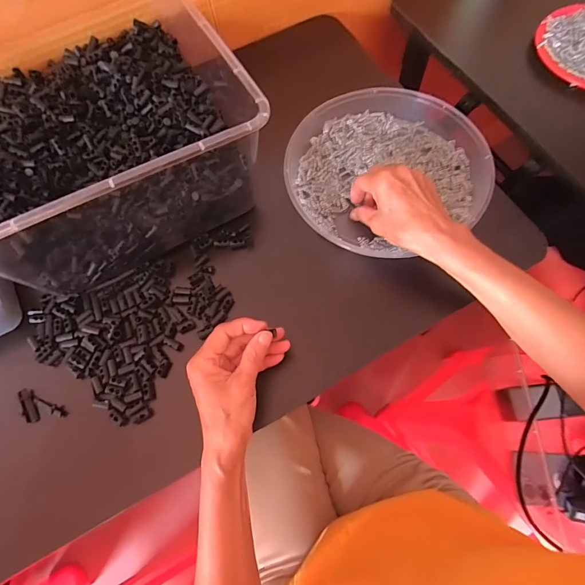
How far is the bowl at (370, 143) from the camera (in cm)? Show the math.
Opposite edges: (284, 172), (494, 172)
Physical size ~ 25.2 cm
Size in pixels = 494 - 284 = 210 px
Focal length ~ 360 px
Distance from the camera = focal length * physical size / size in pixels = 360 * 25.2 / 210 = 43.2 cm
